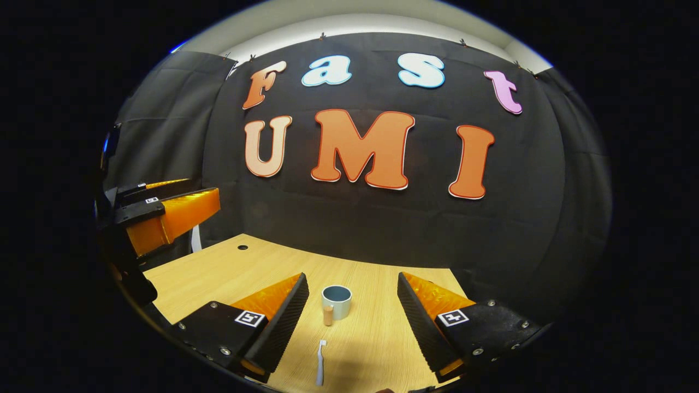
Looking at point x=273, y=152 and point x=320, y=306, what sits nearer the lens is point x=320, y=306.
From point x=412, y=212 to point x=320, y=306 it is 0.50 meters.
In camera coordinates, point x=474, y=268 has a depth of 0.63 meters.
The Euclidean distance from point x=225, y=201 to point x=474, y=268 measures 1.34 meters.
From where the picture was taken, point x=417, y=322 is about 0.08 meters away.
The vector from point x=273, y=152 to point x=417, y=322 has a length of 0.86 meters.
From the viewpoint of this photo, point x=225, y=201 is 0.78 meters away.
